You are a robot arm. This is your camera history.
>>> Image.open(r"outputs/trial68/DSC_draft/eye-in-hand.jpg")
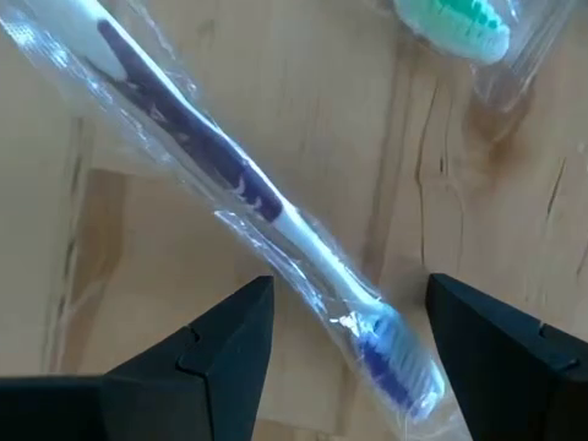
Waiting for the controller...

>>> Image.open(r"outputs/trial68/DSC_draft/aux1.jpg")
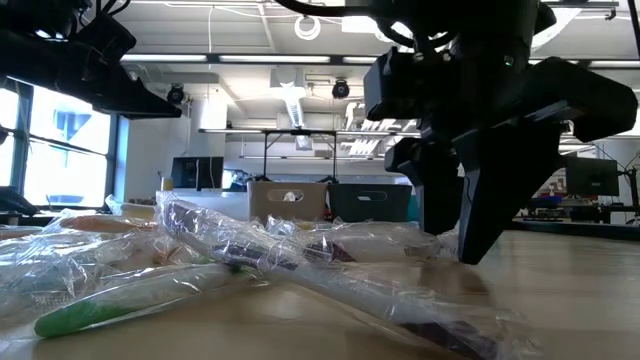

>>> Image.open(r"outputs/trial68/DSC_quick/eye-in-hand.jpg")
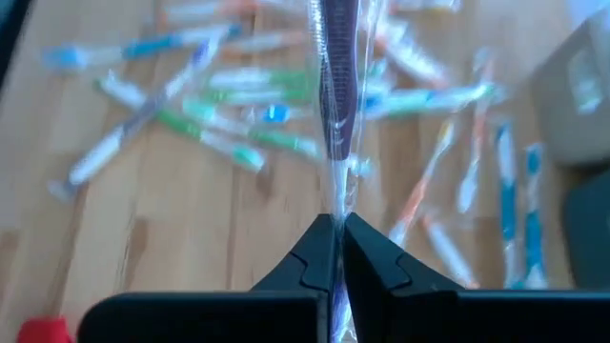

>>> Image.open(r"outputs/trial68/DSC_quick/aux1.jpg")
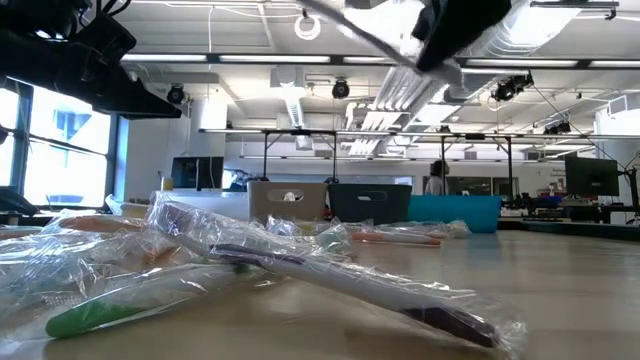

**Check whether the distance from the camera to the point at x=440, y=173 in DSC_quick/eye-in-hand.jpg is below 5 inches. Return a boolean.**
False

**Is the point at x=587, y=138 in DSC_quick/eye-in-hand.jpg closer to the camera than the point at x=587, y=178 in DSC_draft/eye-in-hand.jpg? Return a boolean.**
False

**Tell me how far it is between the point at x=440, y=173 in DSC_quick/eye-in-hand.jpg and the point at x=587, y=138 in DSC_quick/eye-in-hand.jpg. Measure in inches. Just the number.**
5.1

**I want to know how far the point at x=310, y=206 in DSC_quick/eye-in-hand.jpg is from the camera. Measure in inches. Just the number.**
11.1

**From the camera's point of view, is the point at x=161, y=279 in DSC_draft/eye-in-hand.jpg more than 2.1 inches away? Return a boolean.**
True

